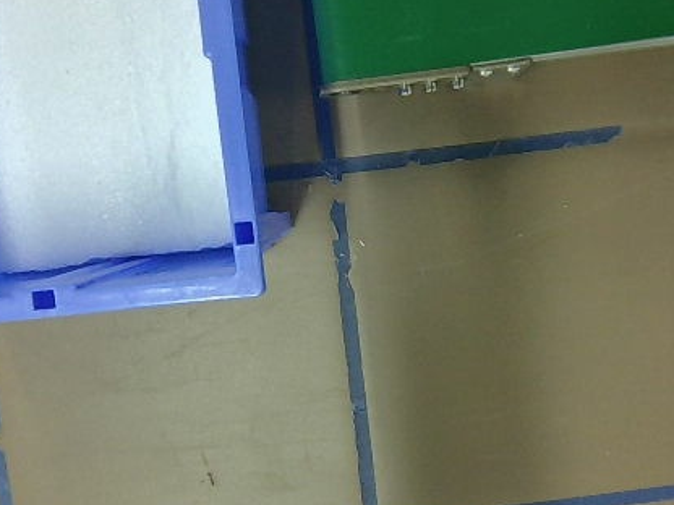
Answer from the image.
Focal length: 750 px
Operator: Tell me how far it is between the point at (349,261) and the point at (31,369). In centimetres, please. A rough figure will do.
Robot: 22
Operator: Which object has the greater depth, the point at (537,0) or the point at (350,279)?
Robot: point at (350,279)
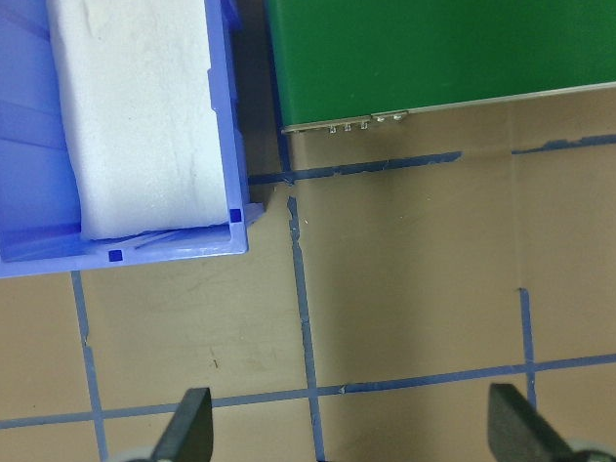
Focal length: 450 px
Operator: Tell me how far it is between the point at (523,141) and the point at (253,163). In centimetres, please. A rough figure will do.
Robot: 28
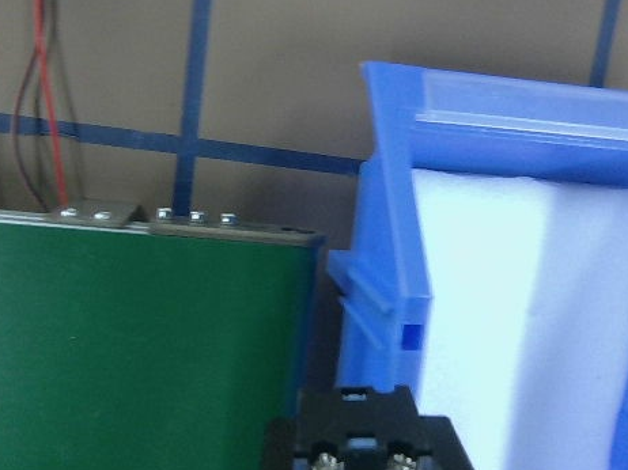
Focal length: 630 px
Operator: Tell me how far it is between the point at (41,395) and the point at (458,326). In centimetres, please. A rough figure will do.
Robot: 21
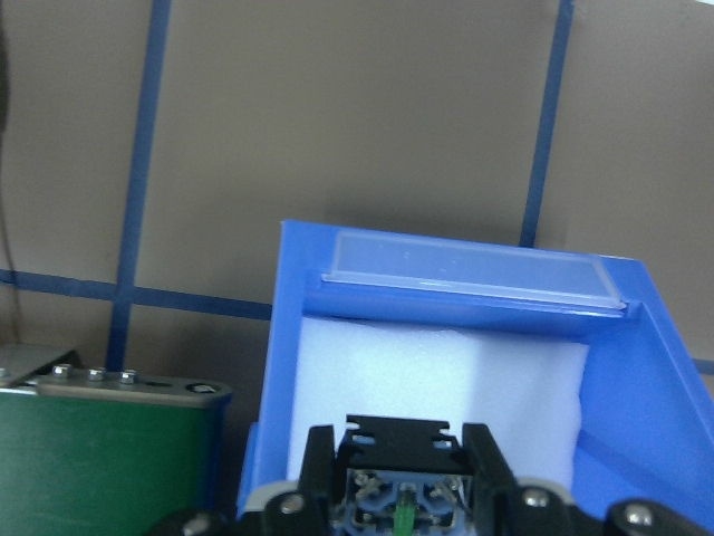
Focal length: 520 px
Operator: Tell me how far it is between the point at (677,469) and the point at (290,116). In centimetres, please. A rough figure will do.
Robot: 27
